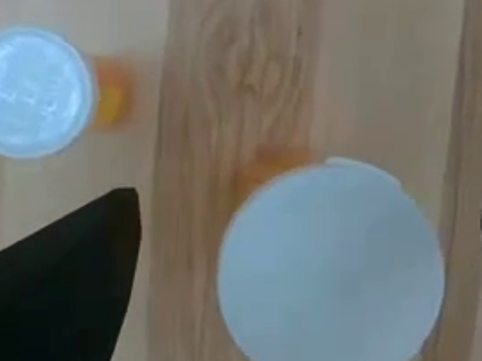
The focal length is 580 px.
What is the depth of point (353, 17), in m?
0.181
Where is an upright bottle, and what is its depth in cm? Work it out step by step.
Position in the image: (331, 270)
Endpoints: (218, 275), (443, 275)
Size in the image = 443 − 218 = 225 px
Real size ≈ 4.5 cm
Distance from the camera = focal length × real size ÷ size in the image = 580 × 4.5 ÷ 225 = 11.6 cm
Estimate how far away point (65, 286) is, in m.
0.076
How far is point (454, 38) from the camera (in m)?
0.183
